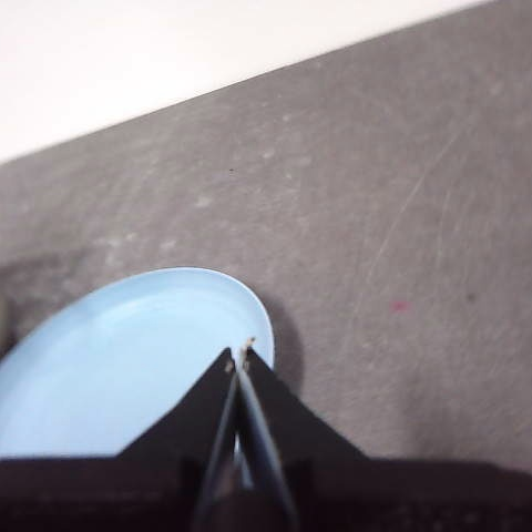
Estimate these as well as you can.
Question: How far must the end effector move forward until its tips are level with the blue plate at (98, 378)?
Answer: Around 6.2 inches

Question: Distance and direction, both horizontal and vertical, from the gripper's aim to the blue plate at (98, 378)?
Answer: Left 3.5 inches, down 4.4 inches

